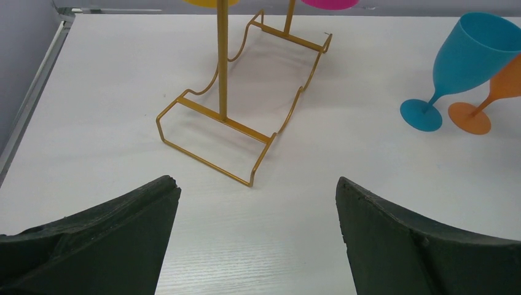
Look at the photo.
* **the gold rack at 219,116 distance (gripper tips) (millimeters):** 232
